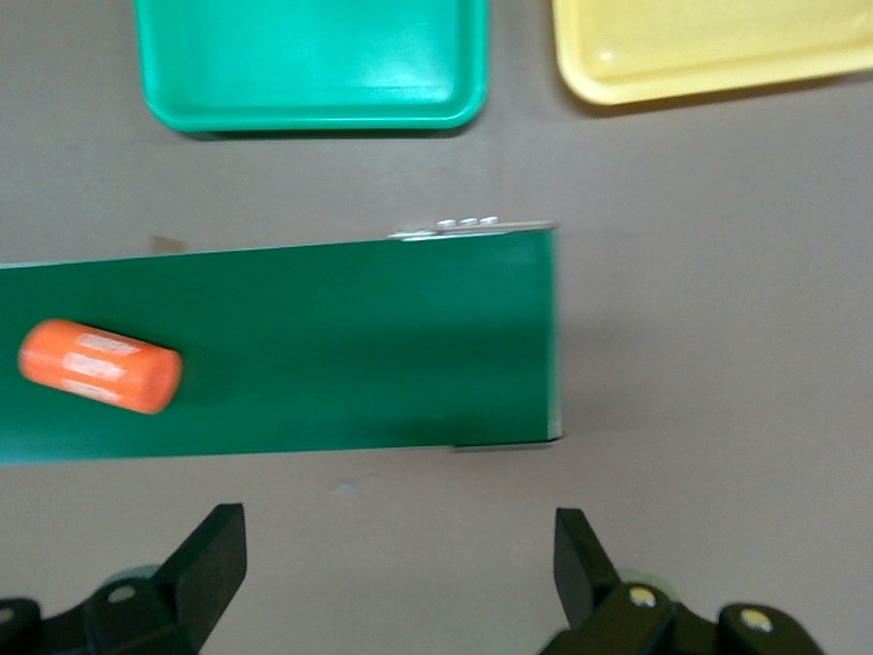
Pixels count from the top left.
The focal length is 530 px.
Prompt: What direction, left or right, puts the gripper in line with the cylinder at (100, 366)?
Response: left

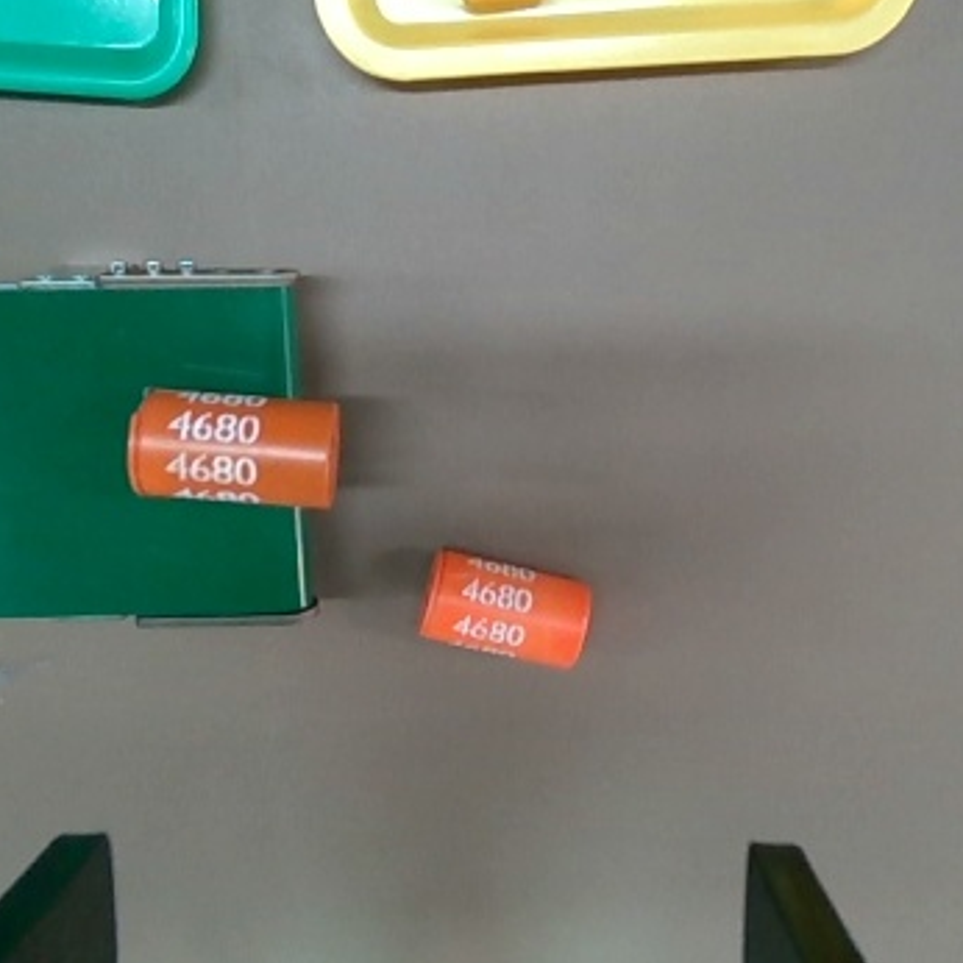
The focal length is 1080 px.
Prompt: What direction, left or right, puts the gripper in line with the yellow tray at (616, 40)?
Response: right

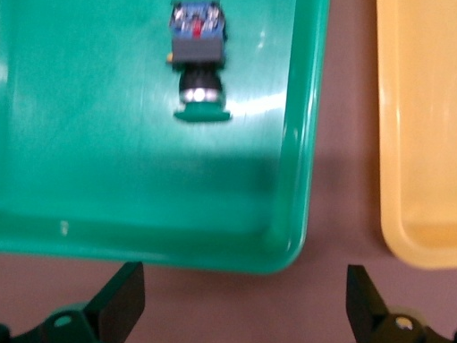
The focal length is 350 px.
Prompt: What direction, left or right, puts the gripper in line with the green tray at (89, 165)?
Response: left

